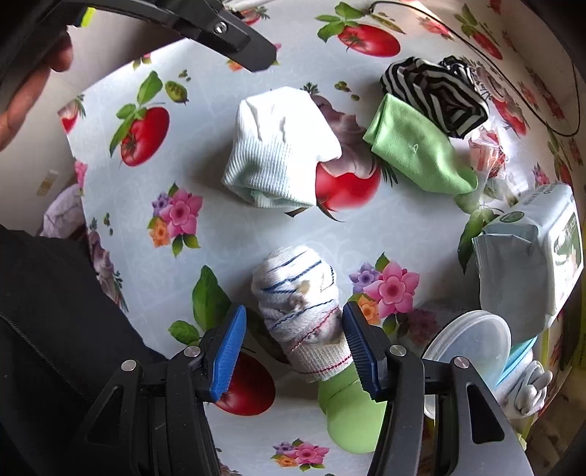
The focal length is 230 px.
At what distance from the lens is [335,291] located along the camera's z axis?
11.7 cm

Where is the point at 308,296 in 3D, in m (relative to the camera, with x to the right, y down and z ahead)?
(0.008, 0.024, 0.111)

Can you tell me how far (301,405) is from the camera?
15.1 centimetres

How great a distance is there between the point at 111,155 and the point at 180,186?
121 millimetres

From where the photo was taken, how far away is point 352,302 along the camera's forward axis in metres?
0.111

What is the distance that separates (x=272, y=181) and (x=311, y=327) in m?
0.082

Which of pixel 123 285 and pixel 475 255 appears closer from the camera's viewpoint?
pixel 475 255

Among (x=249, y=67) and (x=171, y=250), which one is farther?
(x=171, y=250)

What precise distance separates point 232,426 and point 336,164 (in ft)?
0.787

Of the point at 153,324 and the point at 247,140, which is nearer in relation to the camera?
the point at 247,140

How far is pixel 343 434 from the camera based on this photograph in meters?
0.088

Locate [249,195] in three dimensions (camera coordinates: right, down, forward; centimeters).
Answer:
(-2.9, -3.6, 14.6)

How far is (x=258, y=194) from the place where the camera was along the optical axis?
136mm

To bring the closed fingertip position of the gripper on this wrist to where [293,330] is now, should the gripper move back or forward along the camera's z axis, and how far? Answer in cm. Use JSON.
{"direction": "back", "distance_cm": 2.0}

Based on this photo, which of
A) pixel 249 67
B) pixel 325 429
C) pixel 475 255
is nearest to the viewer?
pixel 249 67

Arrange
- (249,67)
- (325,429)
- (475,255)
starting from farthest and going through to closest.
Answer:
1. (325,429)
2. (475,255)
3. (249,67)

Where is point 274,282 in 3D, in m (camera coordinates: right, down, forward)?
(-0.009, 0.017, 0.113)

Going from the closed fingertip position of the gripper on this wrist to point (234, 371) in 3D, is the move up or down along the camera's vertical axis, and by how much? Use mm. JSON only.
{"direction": "down", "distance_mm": 61}

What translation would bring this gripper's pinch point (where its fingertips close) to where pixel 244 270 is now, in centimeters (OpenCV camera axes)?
(-3.5, -2.1, 2.6)

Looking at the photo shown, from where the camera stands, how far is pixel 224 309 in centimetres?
15.7

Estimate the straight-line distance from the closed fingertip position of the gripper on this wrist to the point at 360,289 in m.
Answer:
0.050

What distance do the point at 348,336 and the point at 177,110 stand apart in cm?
23.2

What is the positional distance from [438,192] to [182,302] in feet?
0.715

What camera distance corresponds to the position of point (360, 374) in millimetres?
79

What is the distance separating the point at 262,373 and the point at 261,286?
8.4cm

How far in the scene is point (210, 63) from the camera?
163 mm

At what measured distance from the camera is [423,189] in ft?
0.472
